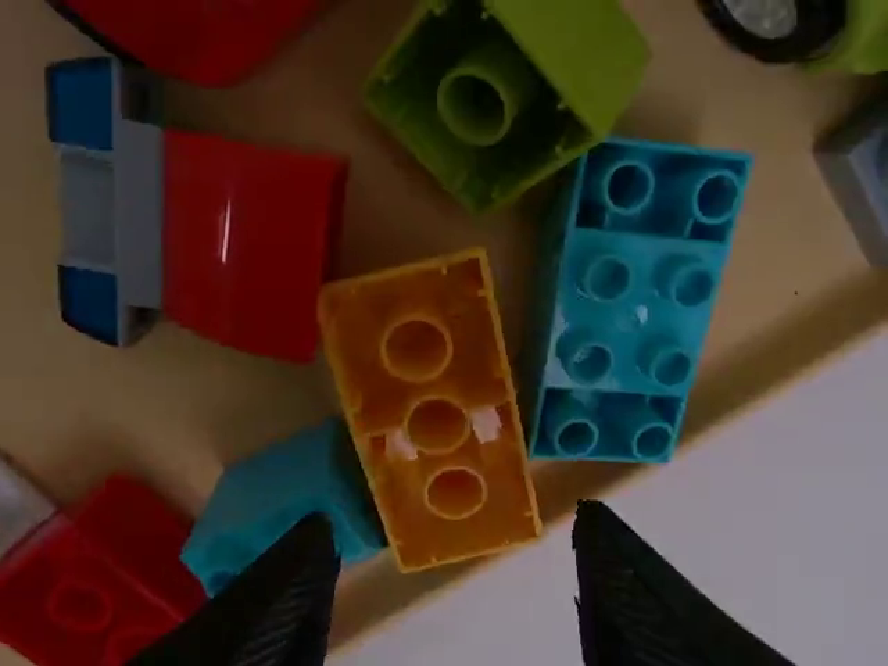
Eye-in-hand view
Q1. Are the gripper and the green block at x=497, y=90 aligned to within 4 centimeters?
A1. no

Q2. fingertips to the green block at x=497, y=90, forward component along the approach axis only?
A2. about 0.9 inches

